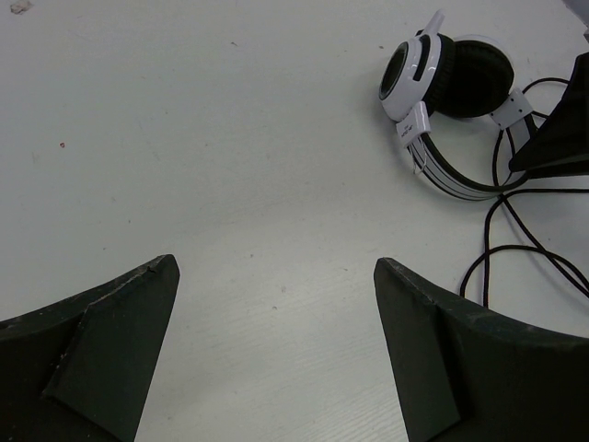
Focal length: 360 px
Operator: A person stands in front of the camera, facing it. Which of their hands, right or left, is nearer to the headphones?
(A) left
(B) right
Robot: A
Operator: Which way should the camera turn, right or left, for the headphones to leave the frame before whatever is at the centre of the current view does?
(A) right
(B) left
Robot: B
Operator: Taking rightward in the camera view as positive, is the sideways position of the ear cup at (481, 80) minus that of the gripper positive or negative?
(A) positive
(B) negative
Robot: A
